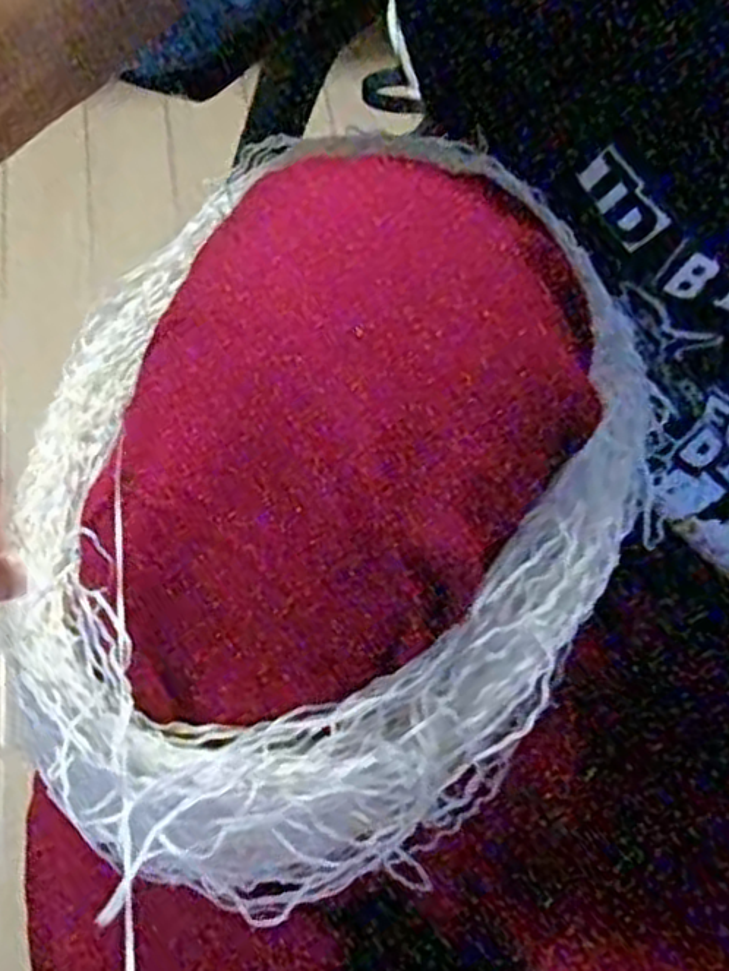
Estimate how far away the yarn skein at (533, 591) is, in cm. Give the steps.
Edges: (309, 140), (309, 903)
Actual span ~ 21.0 cm
Span in pixels = 903 - 140 = 763 px
Focal length ~ 990 px
Distance from the camera = focal length * actual span / span in pixels = 990 * 21.0 / 763 = 27.2 cm
